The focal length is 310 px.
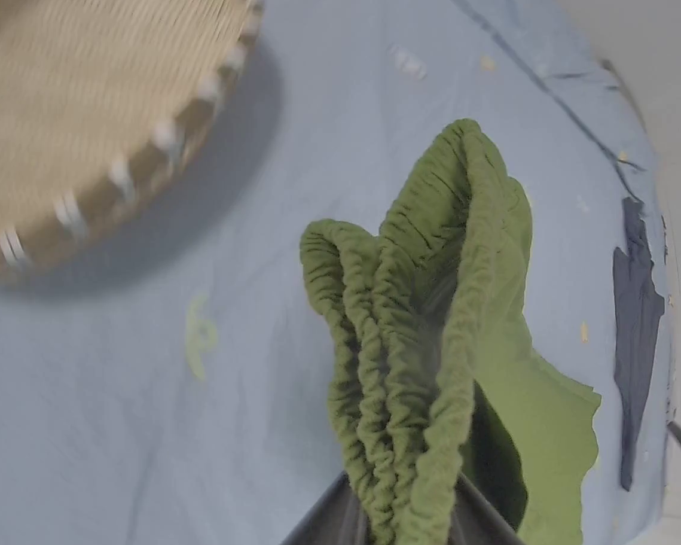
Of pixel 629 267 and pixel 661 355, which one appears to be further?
pixel 661 355

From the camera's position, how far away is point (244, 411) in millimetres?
191

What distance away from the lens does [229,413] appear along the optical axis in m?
0.187

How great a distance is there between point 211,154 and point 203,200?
3.5cm

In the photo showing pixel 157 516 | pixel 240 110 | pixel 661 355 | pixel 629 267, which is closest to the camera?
pixel 157 516

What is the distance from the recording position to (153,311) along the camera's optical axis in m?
0.183

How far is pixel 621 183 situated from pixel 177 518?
1057mm

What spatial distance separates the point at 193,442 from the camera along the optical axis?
174 mm

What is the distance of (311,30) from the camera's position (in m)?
0.272

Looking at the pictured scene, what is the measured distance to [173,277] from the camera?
19.1 centimetres

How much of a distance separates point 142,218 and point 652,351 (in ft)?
3.261

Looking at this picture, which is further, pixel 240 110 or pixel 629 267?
pixel 629 267

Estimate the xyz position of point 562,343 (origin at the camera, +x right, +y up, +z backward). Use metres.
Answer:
(0.303, -0.094, -0.349)

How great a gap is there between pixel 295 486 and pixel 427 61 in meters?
0.456

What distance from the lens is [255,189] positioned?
22.3 cm

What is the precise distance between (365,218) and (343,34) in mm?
211

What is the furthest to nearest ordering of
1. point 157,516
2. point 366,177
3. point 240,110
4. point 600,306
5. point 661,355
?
point 661,355 → point 600,306 → point 366,177 → point 240,110 → point 157,516

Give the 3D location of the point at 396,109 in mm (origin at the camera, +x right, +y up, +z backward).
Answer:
(52, 167, -295)

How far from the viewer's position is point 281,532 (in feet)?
0.580

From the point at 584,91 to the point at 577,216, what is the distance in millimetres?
338

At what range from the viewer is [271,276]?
217 millimetres

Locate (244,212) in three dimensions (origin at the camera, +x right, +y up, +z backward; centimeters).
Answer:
(-6.7, 4.2, -21.7)

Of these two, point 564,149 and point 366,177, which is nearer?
point 366,177
